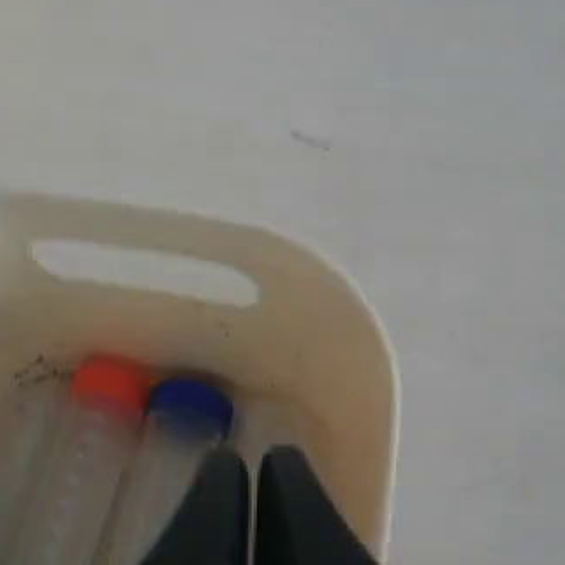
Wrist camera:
The true width of the blue cap located at 187,405 is 4 centimetres.
The z-distance from the camera to the blue cap located at 187,405 is 34 centimetres.
